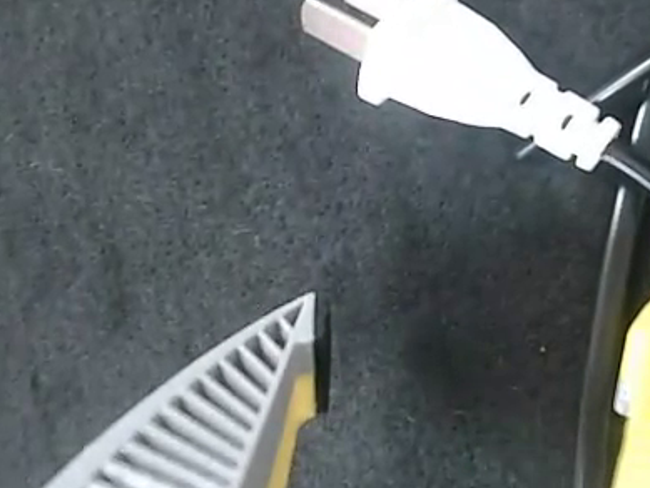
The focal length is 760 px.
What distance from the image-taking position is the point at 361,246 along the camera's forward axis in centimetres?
14.0

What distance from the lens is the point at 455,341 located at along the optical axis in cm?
13.4

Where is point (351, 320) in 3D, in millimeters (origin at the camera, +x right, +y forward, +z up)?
(5, 141, -14)

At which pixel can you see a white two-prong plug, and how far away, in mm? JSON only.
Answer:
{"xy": [453, 66], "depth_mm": 116}

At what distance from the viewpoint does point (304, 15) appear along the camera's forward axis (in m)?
0.138

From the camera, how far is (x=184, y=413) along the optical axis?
10.0cm

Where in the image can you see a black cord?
[615, 311]

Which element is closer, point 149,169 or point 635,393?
point 635,393

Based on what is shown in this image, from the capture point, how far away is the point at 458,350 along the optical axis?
0.134 metres

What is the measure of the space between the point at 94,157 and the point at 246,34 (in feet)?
0.136

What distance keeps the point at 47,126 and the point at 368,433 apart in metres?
0.092

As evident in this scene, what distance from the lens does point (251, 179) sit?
0.483 ft

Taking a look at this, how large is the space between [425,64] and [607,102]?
31mm

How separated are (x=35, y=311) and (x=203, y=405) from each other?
80 mm

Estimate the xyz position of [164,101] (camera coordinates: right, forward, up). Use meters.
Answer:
(-0.032, 0.153, 0.029)

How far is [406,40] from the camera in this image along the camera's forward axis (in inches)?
4.57

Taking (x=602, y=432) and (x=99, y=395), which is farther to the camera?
(x=99, y=395)

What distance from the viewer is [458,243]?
0.133 metres

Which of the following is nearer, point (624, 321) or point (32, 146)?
point (624, 321)
